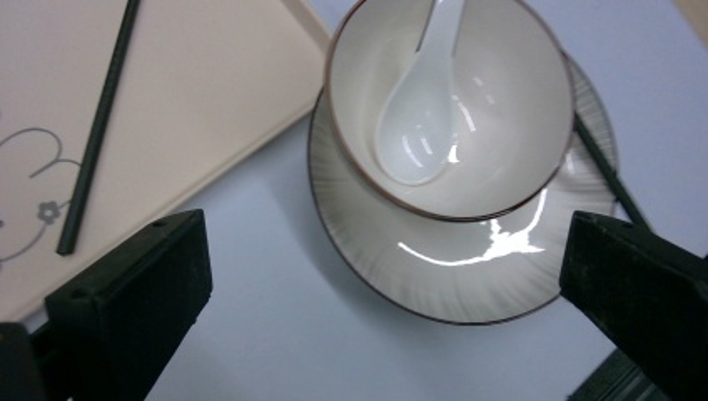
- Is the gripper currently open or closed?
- The gripper is open.
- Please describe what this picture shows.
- The picture shows a white spoon resting in a bowl stacked on a plate, beside a pale tray with a floral line drawing and dark stick-like utensils, with black gripper jaws visible at either side.
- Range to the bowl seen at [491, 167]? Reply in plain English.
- I'd estimate 20.1 cm.
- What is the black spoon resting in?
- The spoon is white rather than black, and it is resting in a bowl.
